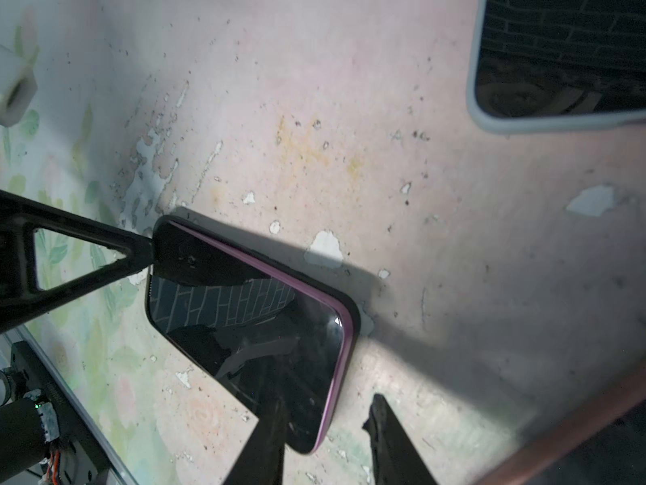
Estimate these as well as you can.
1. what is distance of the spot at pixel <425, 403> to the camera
11.6 cm
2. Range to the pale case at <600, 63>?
8.1 cm
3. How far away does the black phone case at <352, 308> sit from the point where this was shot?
12.6 cm
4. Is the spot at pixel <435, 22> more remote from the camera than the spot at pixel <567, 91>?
Yes
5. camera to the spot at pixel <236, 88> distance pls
15.6 cm
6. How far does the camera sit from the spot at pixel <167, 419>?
20.2 cm
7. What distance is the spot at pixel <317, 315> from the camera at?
12.0 cm
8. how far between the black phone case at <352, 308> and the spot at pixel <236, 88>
12.9 cm
